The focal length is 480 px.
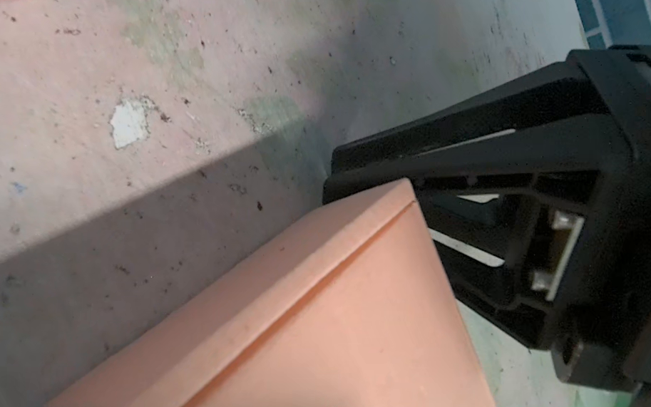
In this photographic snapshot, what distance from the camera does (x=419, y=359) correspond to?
0.132 m

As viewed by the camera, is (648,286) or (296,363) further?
(648,286)

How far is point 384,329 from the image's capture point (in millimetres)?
123

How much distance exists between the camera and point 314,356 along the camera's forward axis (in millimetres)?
103

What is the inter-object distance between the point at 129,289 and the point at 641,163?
0.125 meters

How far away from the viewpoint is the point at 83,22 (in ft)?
0.391

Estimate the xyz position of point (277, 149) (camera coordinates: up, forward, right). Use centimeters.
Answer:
(1.7, 16.6, -1.8)

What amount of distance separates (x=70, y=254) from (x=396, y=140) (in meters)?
0.111

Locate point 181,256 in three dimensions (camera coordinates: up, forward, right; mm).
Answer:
(-14, 128, -41)

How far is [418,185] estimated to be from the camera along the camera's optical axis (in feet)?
0.503

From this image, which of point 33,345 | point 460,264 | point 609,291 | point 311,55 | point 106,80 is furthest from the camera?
point 311,55

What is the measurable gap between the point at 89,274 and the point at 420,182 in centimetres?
9.8

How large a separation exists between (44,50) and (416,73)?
0.184 m

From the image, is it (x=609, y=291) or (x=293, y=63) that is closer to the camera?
(x=609, y=291)

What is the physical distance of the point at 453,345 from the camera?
0.479ft

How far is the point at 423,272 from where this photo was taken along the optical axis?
14.1 centimetres

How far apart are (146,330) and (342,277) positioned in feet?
0.168

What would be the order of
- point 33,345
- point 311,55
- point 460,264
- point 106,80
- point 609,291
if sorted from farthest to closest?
point 311,55, point 460,264, point 609,291, point 106,80, point 33,345

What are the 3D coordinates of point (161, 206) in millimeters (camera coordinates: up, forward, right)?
(-1, 126, -46)

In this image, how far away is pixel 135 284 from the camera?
0.116m

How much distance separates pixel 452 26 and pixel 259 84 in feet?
0.573

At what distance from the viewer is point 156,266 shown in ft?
0.400

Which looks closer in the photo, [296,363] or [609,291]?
[296,363]
